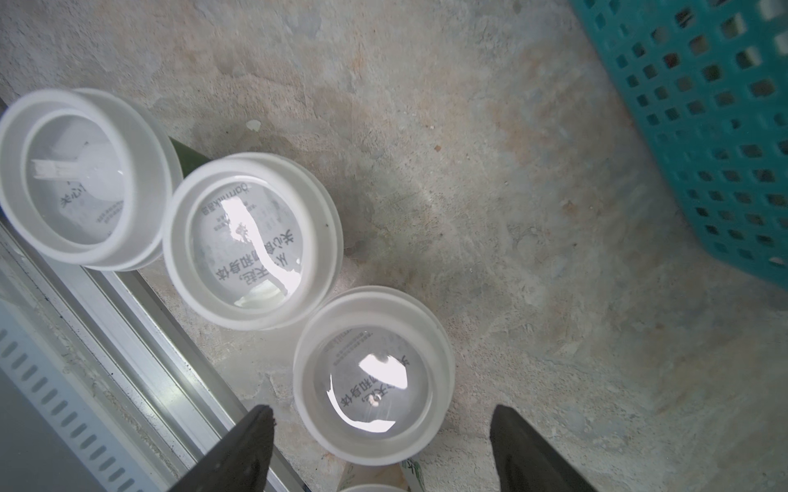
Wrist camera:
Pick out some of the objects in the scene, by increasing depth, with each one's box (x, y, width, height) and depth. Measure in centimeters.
white plastic cup: [163, 153, 180, 177]; 11.9 cm
white plastic cup: [0, 89, 182, 182]; 12.1 cm
white plastic cup: [293, 286, 162, 180]; 12.3 cm
metal sliding door track: [0, 216, 309, 276]; 21.3 cm

